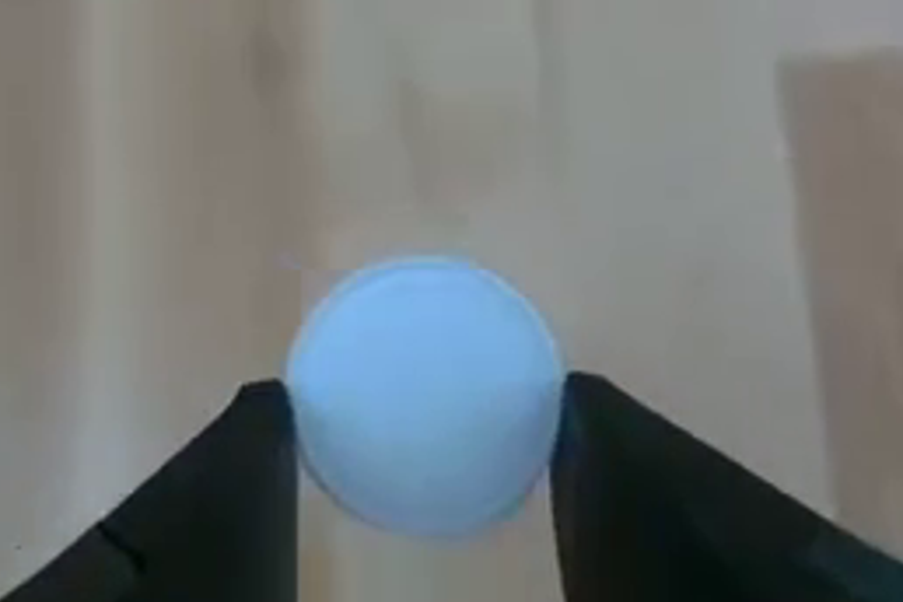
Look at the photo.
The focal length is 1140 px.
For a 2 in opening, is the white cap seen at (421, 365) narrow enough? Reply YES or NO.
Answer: YES.
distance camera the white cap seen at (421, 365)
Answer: 4.1 in.
